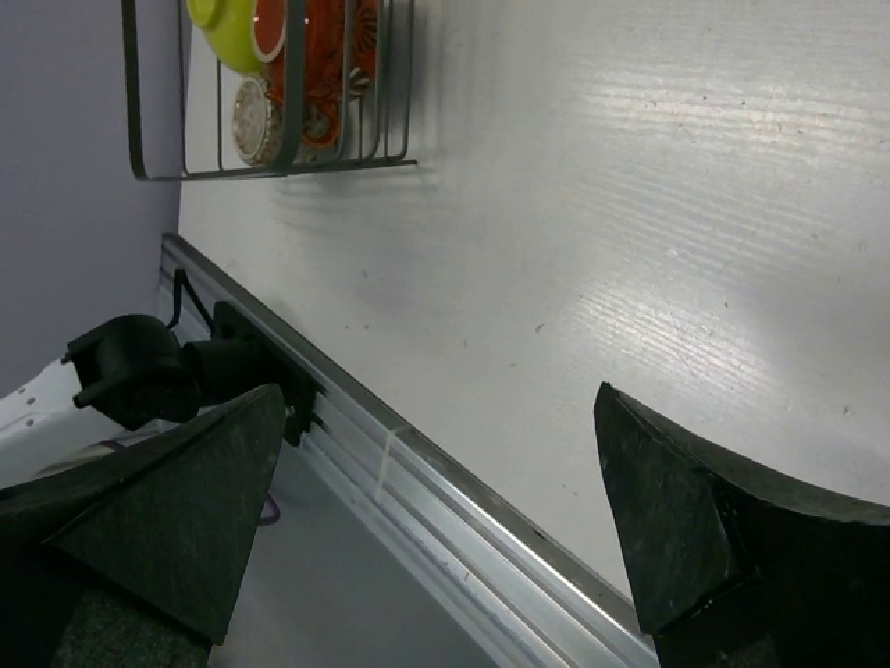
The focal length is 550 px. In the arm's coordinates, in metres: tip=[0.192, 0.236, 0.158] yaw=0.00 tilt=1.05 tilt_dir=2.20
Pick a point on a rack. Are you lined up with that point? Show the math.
Rack: pixel (376, 121)
Spot straight below the gripper: (678, 349)
Gap right in the picture: about -0.187 m
Gap up in the picture: about 0.133 m
Picture right, in the arm's axes = (cos(yaw), sin(yaw)) = (cos(0.00), sin(0.00)) = (1.000, 0.000)
Picture up, in the arm's axes = (-sin(yaw), cos(yaw)) = (0.000, 1.000)
Move = gap right * picture right + gap up * picture up = -0.187 * (1.000, 0.000) + 0.133 * (0.000, 1.000) = (-0.187, 0.133) m
Target = tip + move = (0.192, 0.236) + (-0.187, 0.133) = (0.005, 0.369) m
Distance to move = sqrt((-0.187)^2 + 0.133^2) = 0.229 m
Lined up (within 0.02 m)? 0.229 >= 0.02, so no
